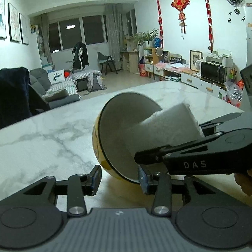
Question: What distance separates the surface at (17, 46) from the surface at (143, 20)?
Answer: roughly 10.4 feet

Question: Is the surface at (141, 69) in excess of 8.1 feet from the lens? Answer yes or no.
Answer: yes

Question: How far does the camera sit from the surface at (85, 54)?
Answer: roughly 11.4 feet

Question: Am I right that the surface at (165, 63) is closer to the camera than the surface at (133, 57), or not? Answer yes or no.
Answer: yes

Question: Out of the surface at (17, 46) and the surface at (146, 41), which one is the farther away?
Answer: the surface at (146, 41)

